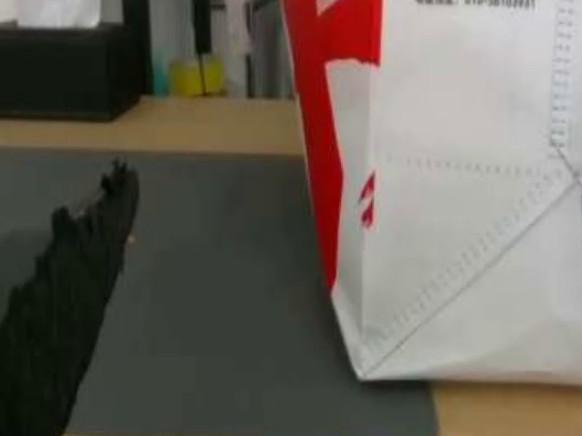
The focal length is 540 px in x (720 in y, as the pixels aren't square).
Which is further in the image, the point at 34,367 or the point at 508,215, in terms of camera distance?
the point at 508,215

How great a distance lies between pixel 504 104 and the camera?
25.5 centimetres

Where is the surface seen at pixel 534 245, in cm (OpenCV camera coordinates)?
(12.6, 1.1, 27.0)

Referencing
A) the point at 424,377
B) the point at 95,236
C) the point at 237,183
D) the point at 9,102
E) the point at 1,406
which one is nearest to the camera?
the point at 1,406

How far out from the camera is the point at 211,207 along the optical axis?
20.50 inches

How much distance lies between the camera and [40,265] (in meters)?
0.09

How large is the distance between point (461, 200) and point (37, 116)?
66.3 cm

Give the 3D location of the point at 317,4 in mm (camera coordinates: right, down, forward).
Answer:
(15, -87, 284)

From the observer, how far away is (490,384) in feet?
1.02

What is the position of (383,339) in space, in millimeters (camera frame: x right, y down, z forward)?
(51, 50, 293)

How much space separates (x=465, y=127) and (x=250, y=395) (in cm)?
16.4

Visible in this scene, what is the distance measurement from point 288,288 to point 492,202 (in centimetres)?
17.6

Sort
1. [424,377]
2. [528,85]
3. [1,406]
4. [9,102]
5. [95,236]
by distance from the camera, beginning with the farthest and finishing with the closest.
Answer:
[9,102] → [424,377] → [528,85] → [95,236] → [1,406]

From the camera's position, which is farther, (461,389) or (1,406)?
(461,389)

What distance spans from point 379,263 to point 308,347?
0.09 meters

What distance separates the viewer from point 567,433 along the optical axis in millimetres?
284

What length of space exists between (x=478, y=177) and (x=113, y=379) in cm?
22.6

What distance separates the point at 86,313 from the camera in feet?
0.33

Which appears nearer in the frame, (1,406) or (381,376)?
(1,406)

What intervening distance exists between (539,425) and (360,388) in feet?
0.33

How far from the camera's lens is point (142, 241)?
0.46 metres

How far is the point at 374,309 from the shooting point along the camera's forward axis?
29.0 centimetres

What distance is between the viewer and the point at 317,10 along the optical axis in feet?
0.94
